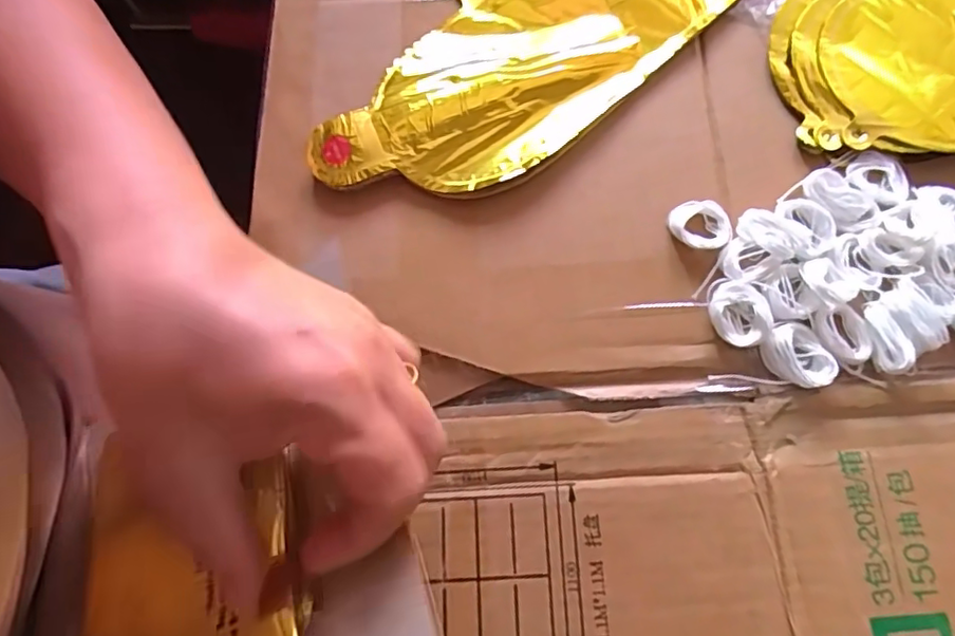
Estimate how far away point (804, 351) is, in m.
0.288
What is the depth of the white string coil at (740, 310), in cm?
29.9
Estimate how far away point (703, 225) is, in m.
0.311
